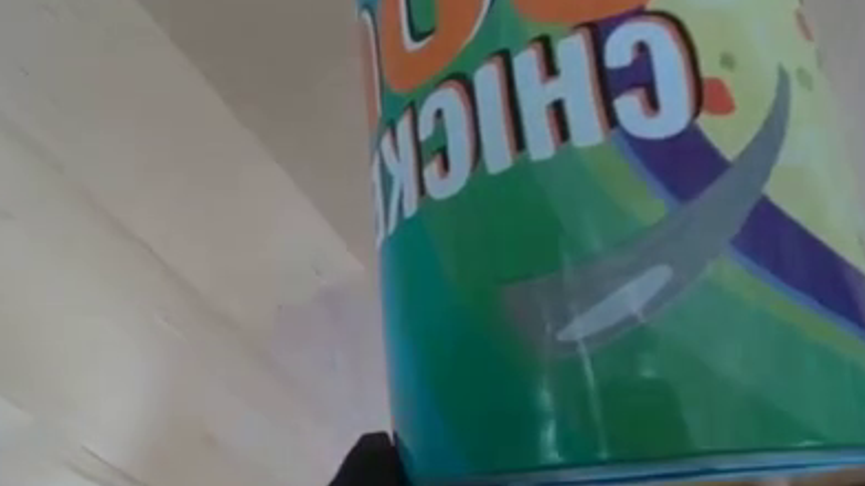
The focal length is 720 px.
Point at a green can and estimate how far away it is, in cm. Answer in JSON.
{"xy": [638, 328], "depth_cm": 6.7}
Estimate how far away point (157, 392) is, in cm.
24.9
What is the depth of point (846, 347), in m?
0.066
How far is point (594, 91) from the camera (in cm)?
7.1
